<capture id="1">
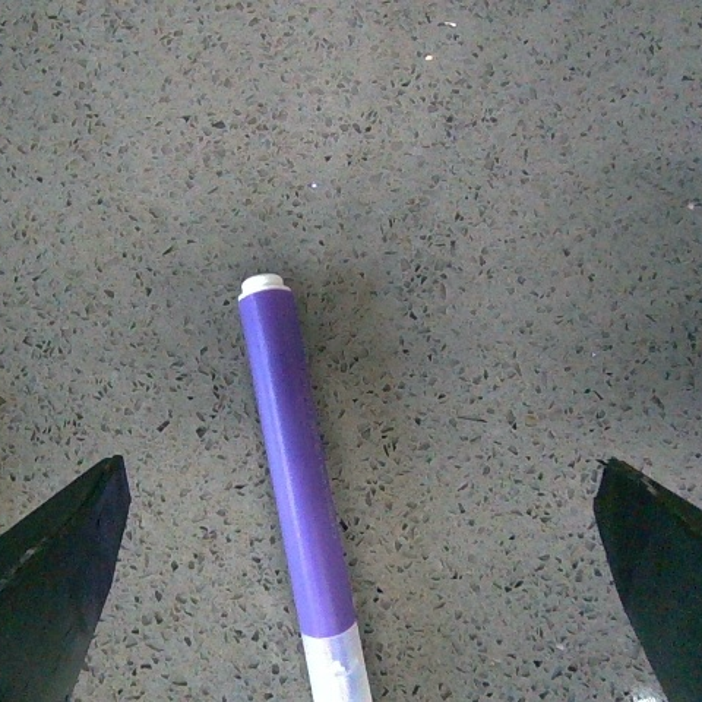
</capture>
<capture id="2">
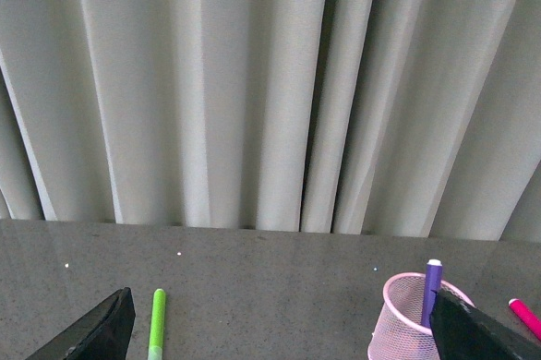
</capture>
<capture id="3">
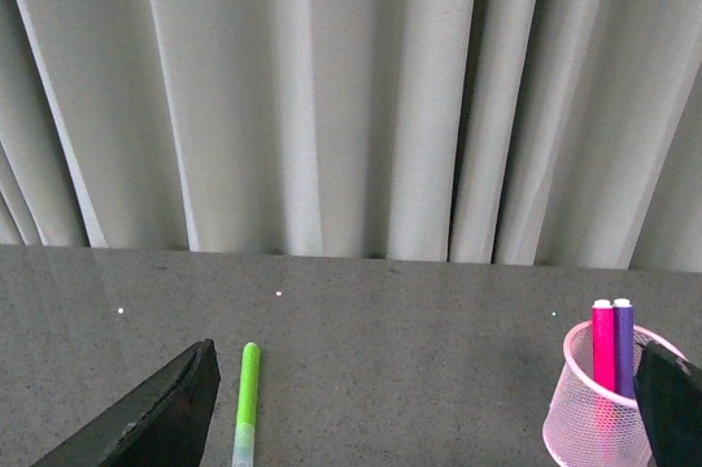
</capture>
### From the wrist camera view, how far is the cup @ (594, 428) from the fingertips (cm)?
32.6

